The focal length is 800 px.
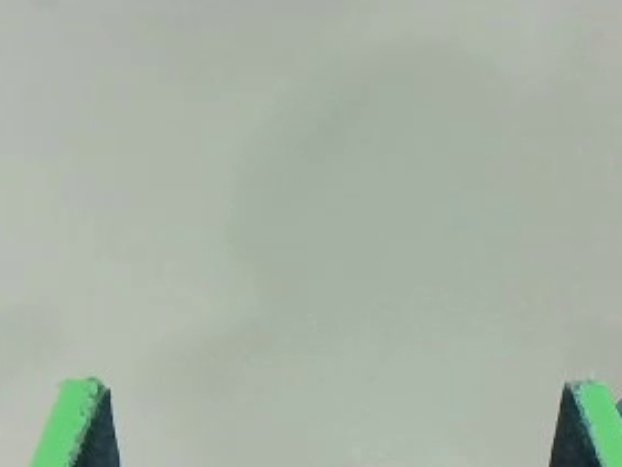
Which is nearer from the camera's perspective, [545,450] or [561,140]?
[561,140]

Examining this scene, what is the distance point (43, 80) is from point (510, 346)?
19.4 cm

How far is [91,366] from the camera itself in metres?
0.28

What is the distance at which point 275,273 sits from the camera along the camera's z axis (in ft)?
0.91

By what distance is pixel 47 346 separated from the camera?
0.28 m

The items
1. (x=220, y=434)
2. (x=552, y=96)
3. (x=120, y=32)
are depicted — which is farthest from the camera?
(x=220, y=434)

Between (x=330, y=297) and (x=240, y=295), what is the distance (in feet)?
0.10

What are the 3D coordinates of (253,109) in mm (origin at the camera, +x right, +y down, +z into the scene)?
(-19, -40, 258)

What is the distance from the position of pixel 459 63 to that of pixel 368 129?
3.8 centimetres

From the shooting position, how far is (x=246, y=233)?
27.1 centimetres

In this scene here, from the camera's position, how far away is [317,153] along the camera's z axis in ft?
0.87

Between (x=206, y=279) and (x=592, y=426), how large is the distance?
17.9 cm

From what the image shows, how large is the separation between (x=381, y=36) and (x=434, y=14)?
0.02m

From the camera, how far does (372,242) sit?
278mm

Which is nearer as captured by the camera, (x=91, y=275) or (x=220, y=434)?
(x=91, y=275)

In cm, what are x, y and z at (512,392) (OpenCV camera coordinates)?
(7.9, 6.3, 30.5)

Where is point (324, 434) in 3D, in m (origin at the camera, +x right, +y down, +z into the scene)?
(0.005, 0.077, 0.302)

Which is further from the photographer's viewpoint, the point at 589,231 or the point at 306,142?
the point at 589,231

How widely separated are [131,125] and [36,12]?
0.05m

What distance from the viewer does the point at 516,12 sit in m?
0.26

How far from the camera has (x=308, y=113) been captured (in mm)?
260

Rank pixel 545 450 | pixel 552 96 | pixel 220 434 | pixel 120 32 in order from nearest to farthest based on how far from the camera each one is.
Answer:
pixel 120 32
pixel 552 96
pixel 220 434
pixel 545 450

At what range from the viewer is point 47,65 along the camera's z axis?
0.25 m
